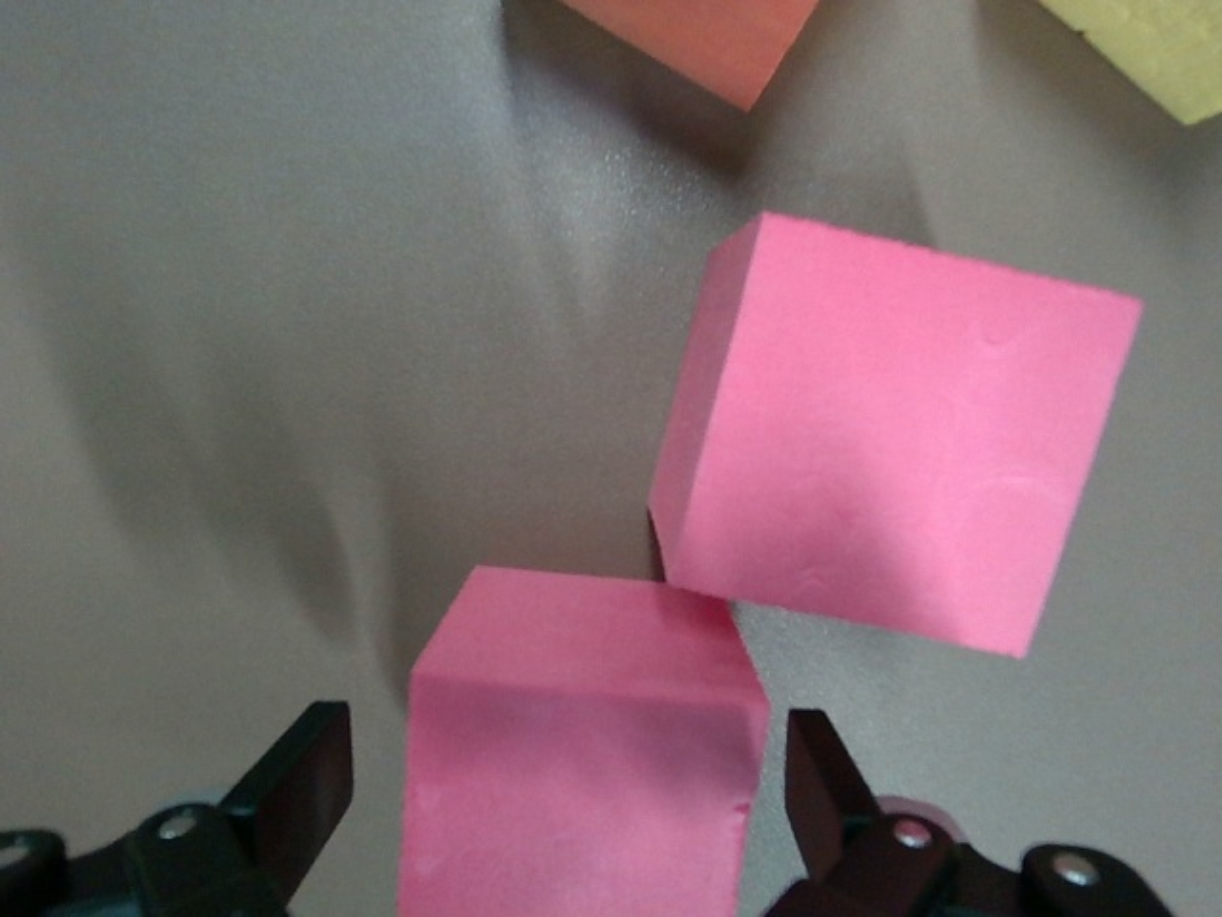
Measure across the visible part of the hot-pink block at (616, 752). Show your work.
True size ≈ 5.9 cm
Endpoints: (409, 740), (762, 761)
Size in pixels = √((762 − 409)² + (761 − 740)²) = 354 px
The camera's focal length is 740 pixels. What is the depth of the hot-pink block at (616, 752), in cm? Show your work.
Depth = focal length × true size ÷ size in pixels = 740 × 5.9 ÷ 354 = 12.3 cm
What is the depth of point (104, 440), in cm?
17.1
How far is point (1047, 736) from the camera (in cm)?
18.8
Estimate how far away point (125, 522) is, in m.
0.17
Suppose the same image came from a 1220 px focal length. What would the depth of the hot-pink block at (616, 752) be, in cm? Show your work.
Depth = focal length × true size ÷ size in pixels = 1220 × 5.9 ÷ 354 = 20.3 cm
